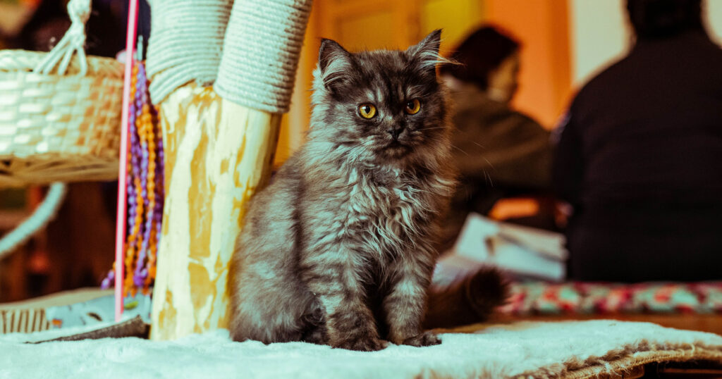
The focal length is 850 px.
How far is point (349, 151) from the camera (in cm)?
88.8
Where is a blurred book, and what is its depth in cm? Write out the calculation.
Location: (505, 251)
Edge pixels: (441, 258), (567, 253)
Span in the image = sqrt((567 - 441)^2 + (258 - 253)^2) = 126 px
Actual span: about 24.4 cm
Distance from the camera = focal length * actual span / span in the image = 850 * 24.4 / 126 = 164.6 cm
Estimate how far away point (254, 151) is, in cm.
96.7
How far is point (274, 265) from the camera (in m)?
0.908
